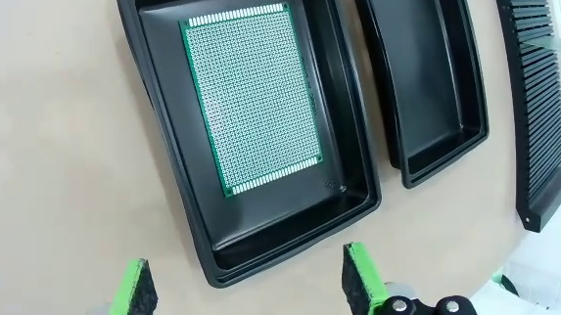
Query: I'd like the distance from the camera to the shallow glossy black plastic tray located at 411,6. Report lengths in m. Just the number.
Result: 0.279
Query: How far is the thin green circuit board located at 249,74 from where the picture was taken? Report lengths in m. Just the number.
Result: 0.226
